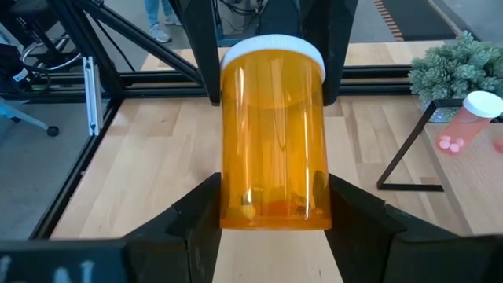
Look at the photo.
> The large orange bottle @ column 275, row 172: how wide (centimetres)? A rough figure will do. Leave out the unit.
4
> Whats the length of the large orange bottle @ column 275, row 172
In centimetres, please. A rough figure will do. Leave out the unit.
7
